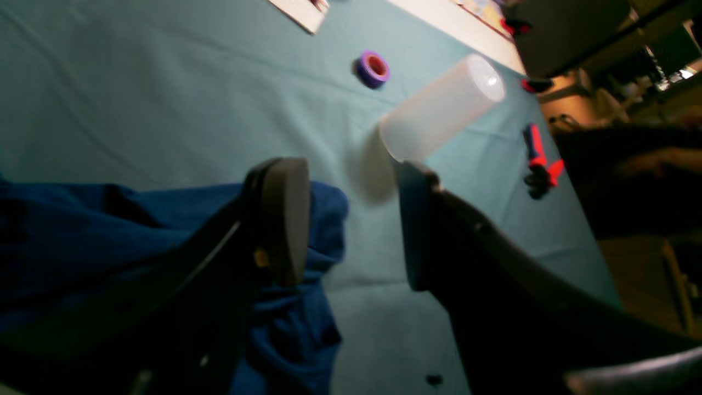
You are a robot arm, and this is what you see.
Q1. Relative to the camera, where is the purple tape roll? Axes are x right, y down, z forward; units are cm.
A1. (2.8, -18.7, 43.2)

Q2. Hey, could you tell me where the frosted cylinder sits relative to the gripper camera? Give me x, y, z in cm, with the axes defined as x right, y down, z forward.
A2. (9.4, -9.5, 34.1)

